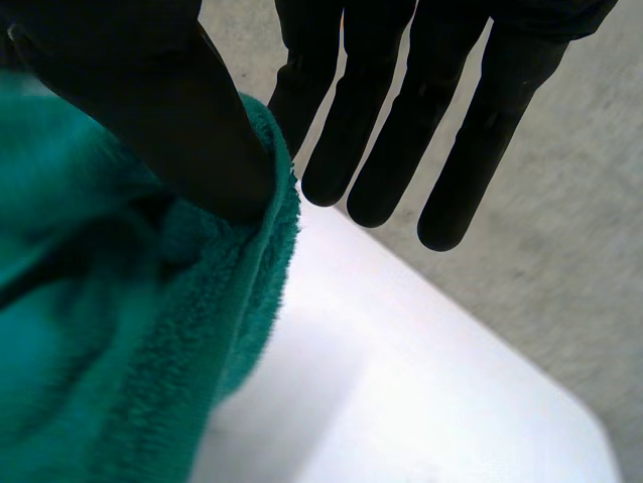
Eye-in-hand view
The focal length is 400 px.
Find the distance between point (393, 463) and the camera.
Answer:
34.2 cm.
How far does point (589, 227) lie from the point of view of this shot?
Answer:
58.6 cm.
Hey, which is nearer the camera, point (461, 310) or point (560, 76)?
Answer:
Point (560, 76).
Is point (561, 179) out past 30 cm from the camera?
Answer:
Yes.
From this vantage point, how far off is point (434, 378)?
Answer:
47.4 cm.
